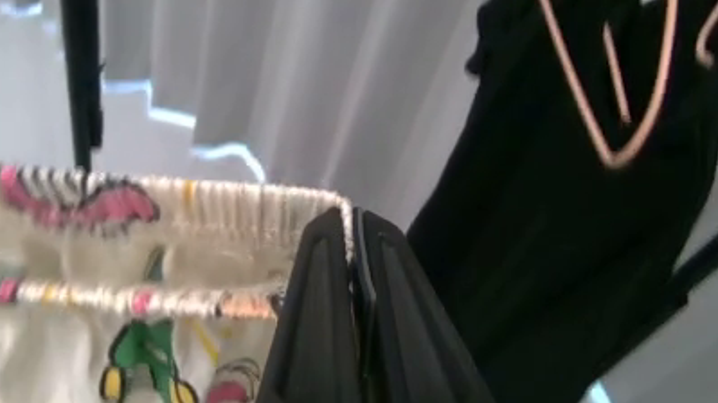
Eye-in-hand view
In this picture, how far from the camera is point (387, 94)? About 1.23 m.
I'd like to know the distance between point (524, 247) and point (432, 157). About 0.80 m.
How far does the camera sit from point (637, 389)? About 1.28 m.
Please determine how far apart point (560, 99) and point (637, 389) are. About 1.06 m.
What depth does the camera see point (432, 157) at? About 1.26 m.
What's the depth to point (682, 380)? About 1.22 m.
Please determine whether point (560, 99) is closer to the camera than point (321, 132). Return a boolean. True
